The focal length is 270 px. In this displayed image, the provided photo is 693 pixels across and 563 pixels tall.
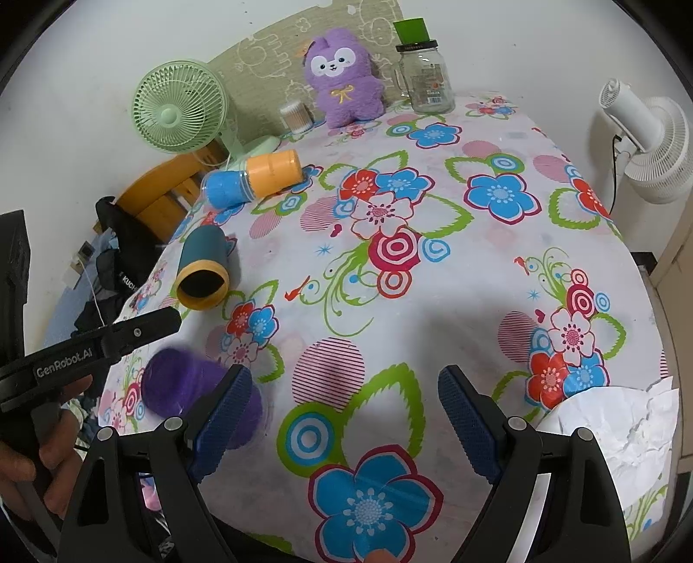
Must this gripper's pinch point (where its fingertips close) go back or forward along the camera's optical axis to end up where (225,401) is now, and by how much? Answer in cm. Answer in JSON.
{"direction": "back", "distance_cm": 4.3}

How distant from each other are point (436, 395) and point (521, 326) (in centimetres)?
7.6

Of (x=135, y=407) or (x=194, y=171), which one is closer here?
(x=135, y=407)

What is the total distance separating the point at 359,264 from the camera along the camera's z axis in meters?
0.236

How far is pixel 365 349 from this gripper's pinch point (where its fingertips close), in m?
0.063

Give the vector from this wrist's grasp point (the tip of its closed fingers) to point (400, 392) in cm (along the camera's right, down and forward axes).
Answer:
(3.6, 2.6, 3.5)

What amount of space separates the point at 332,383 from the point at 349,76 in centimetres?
50.1

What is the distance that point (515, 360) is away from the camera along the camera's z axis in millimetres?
144

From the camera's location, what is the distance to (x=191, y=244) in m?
0.282

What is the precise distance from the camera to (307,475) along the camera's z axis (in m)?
0.151

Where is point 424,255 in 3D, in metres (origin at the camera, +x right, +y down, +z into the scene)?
(0.067, -0.035, 0.216)

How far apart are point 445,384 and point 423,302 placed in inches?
3.76

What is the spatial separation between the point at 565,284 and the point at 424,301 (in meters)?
0.117

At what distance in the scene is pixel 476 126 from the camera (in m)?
0.308

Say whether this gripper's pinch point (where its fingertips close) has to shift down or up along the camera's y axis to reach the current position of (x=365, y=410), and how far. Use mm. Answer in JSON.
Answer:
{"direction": "down", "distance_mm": 39}

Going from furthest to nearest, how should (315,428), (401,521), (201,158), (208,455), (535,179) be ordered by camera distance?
(201,158) → (535,179) → (315,428) → (401,521) → (208,455)

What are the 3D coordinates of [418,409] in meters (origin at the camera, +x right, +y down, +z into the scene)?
(0.046, 0.071, 0.153)

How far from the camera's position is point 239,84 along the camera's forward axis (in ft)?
1.476

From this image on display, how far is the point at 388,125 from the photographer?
0.391m

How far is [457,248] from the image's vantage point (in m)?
0.207

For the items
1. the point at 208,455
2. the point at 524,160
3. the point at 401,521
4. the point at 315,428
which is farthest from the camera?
the point at 524,160

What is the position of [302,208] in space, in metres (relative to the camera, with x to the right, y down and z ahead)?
(-0.054, -0.112, 0.324)

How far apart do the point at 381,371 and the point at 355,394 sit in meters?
0.024

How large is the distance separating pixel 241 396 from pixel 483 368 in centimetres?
14.1

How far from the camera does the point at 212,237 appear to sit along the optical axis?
291mm

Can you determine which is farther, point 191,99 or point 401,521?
point 191,99

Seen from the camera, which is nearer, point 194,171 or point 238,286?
point 238,286
